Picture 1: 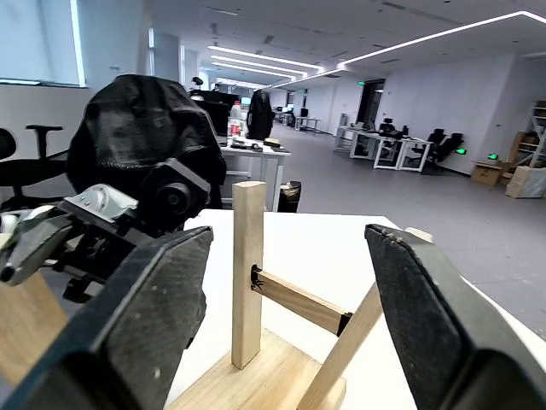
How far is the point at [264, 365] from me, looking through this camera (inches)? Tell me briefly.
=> Roughly 11.3 inches from the viewpoint.
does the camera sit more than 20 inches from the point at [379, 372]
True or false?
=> False.
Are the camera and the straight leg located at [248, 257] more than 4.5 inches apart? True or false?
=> True.
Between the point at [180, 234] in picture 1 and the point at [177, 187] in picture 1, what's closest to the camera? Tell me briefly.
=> Closer: the point at [180, 234] in picture 1
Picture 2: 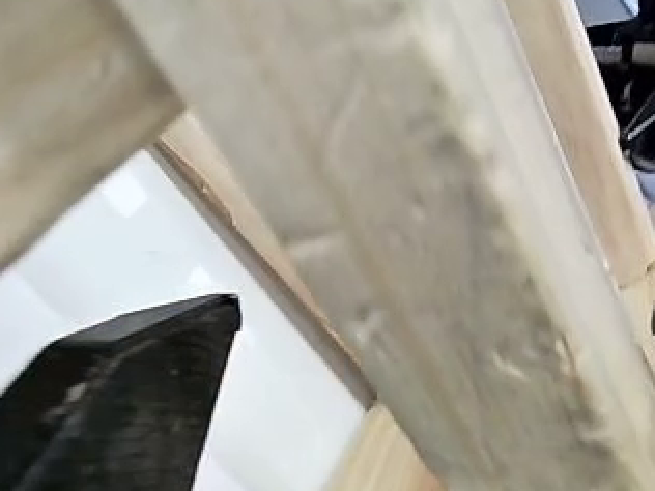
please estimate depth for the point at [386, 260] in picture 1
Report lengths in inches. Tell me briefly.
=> Maybe 3.2 inches.
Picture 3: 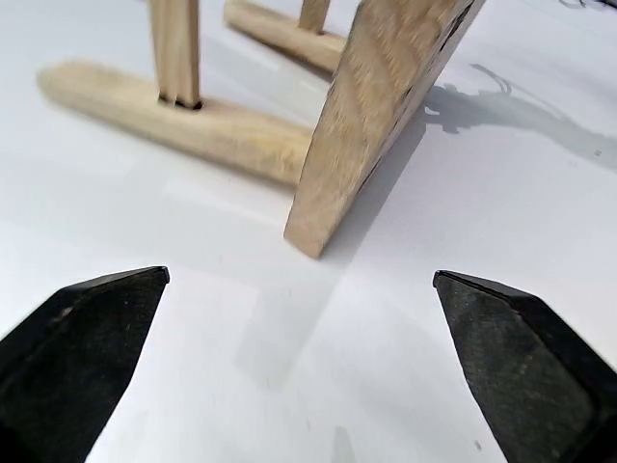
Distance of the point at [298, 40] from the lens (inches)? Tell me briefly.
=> About 11.0 inches.
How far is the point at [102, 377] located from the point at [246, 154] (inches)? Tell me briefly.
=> roughly 5.5 inches
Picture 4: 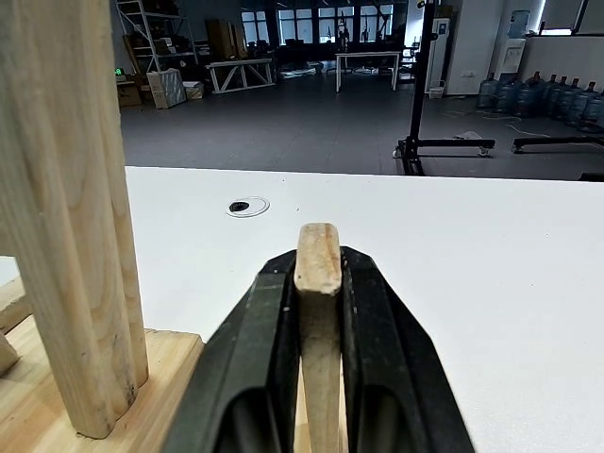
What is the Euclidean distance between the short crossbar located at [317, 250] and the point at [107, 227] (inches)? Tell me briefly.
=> Roughly 2.5 inches.
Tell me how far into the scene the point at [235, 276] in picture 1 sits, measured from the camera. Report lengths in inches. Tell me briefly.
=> I'd say 9.1 inches.
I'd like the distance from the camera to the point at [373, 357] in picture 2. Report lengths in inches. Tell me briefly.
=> Close to 2.7 inches.
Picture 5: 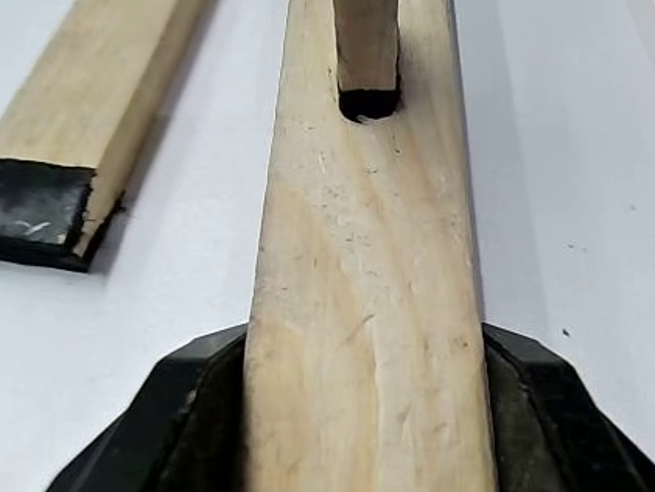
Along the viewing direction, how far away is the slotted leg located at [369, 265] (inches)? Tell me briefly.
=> Approximately 3.4 inches.
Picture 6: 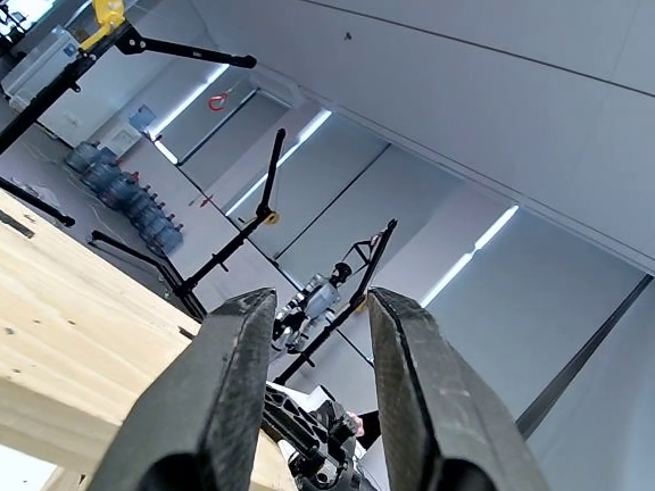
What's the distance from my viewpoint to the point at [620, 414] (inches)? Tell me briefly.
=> 68.2 inches, roughly.
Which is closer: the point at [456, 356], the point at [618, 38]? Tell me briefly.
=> It's the point at [456, 356].
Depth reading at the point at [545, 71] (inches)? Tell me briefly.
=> Looks like 63.8 inches.
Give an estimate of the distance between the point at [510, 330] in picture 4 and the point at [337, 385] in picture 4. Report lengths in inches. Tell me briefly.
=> I get 6.5 inches.
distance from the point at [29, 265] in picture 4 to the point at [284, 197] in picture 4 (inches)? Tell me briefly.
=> Straight line: 11.1 inches.
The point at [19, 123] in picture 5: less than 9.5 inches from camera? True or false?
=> True.
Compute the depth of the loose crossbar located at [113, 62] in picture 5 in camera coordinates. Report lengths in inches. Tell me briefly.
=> Approximately 5.0 inches.
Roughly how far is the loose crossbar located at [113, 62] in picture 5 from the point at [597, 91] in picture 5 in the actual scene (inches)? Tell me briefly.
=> About 5.0 inches apart.
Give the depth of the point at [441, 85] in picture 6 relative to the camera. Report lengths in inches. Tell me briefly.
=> Roughly 84.5 inches.
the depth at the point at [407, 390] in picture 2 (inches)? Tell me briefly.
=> 2.7 inches from the camera.
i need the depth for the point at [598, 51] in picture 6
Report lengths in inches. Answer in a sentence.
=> The camera is 55.2 inches from the point at [598, 51] in picture 6.
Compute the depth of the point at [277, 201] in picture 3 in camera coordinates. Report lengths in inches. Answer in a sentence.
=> The camera is 7.6 inches from the point at [277, 201] in picture 3.
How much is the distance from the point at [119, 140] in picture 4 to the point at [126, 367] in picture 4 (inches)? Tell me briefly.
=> Somewhere around 3.2 inches.
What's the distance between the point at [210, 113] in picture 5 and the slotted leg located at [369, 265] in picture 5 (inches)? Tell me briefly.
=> ~2.9 inches
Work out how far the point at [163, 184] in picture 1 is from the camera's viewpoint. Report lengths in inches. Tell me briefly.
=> About 7.8 inches from the camera.
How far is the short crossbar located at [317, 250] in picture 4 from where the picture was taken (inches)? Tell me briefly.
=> Around 3.4 inches.
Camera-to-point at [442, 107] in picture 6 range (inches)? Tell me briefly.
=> Close to 89.4 inches.
